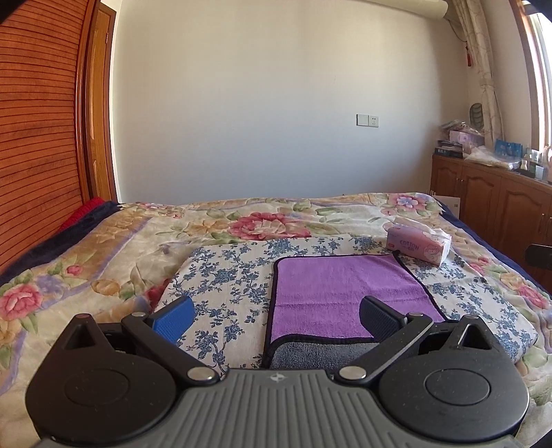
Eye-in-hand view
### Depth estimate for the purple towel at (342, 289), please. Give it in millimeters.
Looks like 450 mm.

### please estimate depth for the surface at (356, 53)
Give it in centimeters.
I'd say 144.2 cm.

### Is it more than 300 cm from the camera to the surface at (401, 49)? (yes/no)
no

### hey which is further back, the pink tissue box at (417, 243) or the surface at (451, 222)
Looks like the surface at (451, 222).

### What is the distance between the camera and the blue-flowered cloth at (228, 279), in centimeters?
About 50.2 cm.

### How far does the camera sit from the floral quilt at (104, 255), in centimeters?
Around 57.8 cm.

